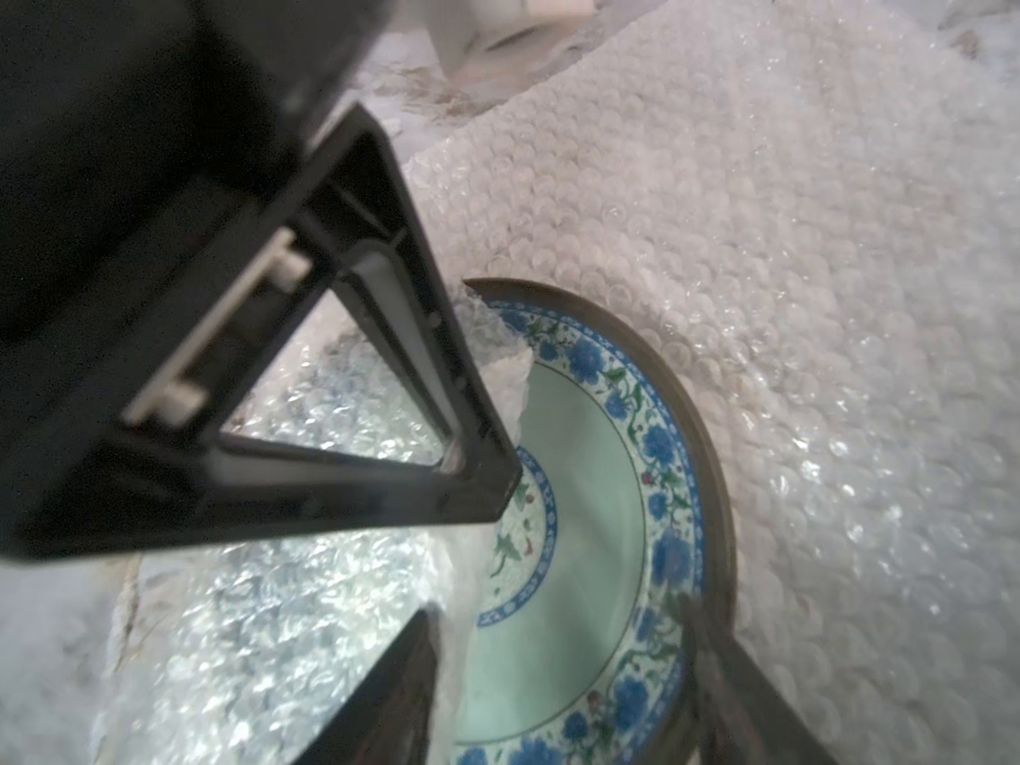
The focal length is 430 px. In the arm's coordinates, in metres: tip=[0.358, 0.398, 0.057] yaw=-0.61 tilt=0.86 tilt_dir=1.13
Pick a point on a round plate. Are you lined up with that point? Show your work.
Round plate: at (616, 524)
Where the gripper would land if lowered vertically: (584, 612)
Error right in the image ≈ 0.010 m
Error up in the image ≈ 0.022 m
Image right, in the arm's axes = (cos(yaw), sin(yaw)) = (cos(-0.61), sin(-0.61)) = (0.820, -0.573)
Image up, in the arm's axes = (-sin(yaw), cos(yaw)) = (0.573, 0.820)
Move = error right × image right + error up × image up = 0.010 × (0.820, -0.573) + 0.022 × (0.573, 0.820) = (0.021, 0.012) m
New position = tip + move = (0.358, 0.398) + (0.021, 0.012) = (0.379, 0.410) m
Distance to move = √(0.021² + 0.012²) = 0.024 m
Lined up (within 0.02 m)? 0.024 ≥ 0.02, so no
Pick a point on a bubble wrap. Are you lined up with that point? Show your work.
Bubble wrap: at (888, 261)
Where the gripper would land if lowered vertically: (584, 612)
Error right in the image ≈ 0.101 m
Error up in the image ≈ 0.098 m
Image right, in the arm's axes = (cos(yaw), sin(yaw)) = (cos(-0.61), sin(-0.61)) = (0.820, -0.573)
Image up, in the arm's axes = (-sin(yaw), cos(yaw)) = (0.573, 0.820)
Move = error right × image right + error up × image up = 0.101 × (0.820, -0.573) + 0.098 × (0.573, 0.820) = (0.139, 0.022) m
New position = tip + move = (0.358, 0.398) + (0.139, 0.022) = (0.497, 0.420) m
Distance to move = √(0.139² + 0.022²) = 0.141 m
Lined up (within 0.02 m)? 0.141 ≥ 0.02, so no
